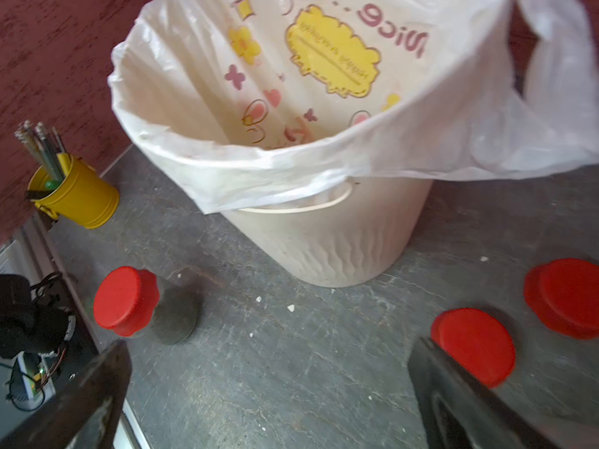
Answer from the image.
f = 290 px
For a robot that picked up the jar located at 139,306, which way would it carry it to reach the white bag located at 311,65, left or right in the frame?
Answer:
right
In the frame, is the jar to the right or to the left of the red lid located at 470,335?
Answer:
left
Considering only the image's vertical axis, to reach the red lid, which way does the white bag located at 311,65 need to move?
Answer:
down
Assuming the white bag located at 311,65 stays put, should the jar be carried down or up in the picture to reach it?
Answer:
up
